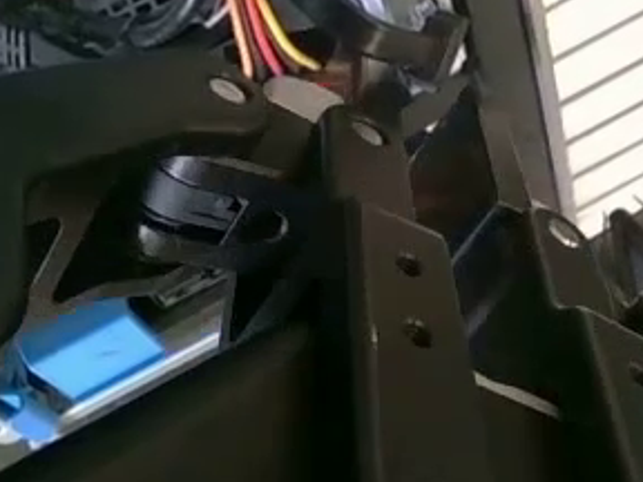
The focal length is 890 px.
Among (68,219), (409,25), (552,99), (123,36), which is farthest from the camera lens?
(123,36)

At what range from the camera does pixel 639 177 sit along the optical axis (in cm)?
59.3

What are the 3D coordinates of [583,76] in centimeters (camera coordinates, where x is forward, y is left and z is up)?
(47.8, -14.6, 9.1)

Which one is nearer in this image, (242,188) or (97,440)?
(97,440)

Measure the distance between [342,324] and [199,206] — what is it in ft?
0.101

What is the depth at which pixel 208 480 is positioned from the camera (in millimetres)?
71

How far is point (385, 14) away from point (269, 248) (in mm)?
62

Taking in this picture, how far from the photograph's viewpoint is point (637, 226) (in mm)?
651

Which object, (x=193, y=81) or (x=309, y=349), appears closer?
(x=309, y=349)

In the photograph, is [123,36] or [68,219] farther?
[123,36]

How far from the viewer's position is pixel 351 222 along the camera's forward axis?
0.096 meters

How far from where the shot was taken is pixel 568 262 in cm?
11.5

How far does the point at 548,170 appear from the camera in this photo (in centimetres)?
20.5

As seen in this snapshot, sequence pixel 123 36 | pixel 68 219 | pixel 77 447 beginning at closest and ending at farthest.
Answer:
pixel 77 447, pixel 68 219, pixel 123 36

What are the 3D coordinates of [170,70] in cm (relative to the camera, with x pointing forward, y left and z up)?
(10.8, 1.8, 2.1)

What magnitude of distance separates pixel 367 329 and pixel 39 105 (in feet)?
0.134

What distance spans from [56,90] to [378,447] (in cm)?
5.2

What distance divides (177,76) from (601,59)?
410mm

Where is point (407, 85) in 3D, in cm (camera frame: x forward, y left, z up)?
(15.0, -1.5, 2.7)

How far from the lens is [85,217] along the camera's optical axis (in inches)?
3.69

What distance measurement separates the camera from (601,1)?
433 mm

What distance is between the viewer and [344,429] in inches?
2.92

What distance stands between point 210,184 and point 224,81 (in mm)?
16
